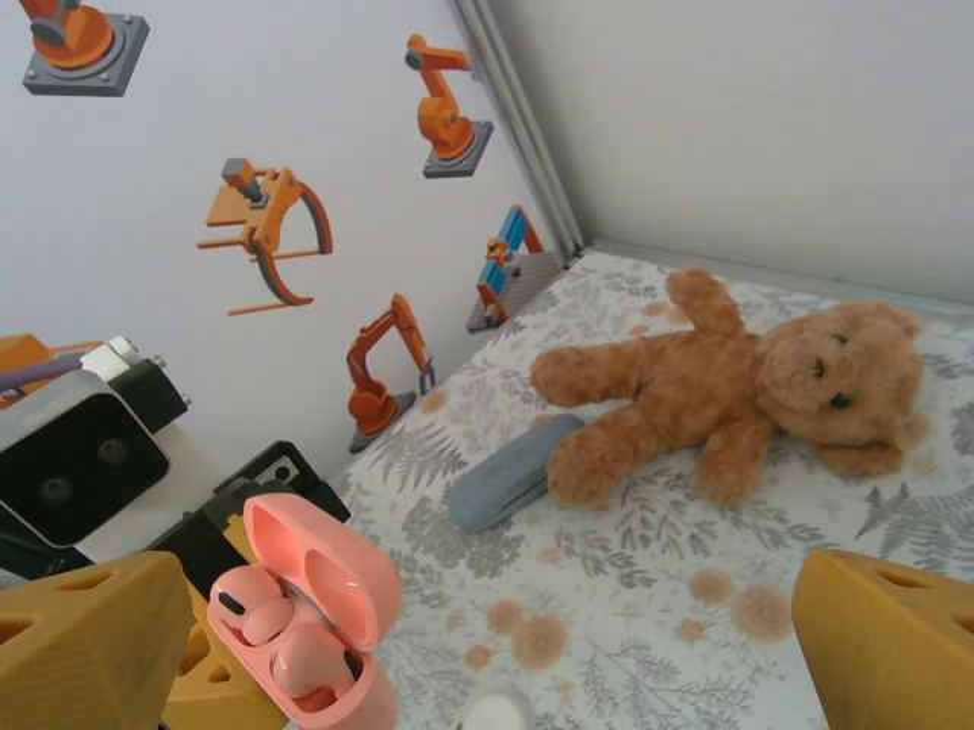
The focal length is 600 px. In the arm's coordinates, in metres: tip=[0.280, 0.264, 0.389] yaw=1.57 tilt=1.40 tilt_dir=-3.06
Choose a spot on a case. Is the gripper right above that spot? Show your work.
Case: pixel (327, 610)
Going straight down, the gripper lands: below the picture
Gap right in the picture ≈ -0.055 m
Gap up in the picture ≈ 0.023 m
Picture right, in the arm's axes = (cos(yaw), sin(yaw)) = (cos(1.57), sin(1.57)) = (0.001, 1.000)
Picture up, in the arm's axes = (-sin(yaw), cos(yaw)) = (-1.000, 0.001)
Move = gap right × picture right + gap up × picture up = -0.055 × (0.001, 1.000) + 0.023 × (-1.000, 0.001) = (-0.023, -0.055) m
New position = tip + move = (0.280, 0.264) + (-0.023, -0.055) = (0.257, 0.209) m
Distance to move = √((-0.023)² + (-0.055)²) = 0.060 m
Lined up (within 0.02 m)? 0.060 ≥ 0.02, so no
